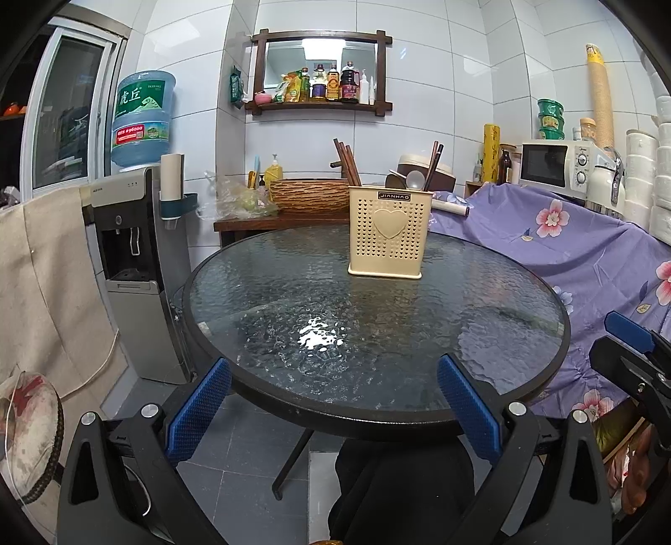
Is the cream perforated utensil holder near <388, 220> wider than 60 mm across? Answer yes or no.
Answer:
Yes
Measured from the camera, is the cream perforated utensil holder near <388, 220> closer or farther than the woven basket near <310, 195>?
Answer:
Closer
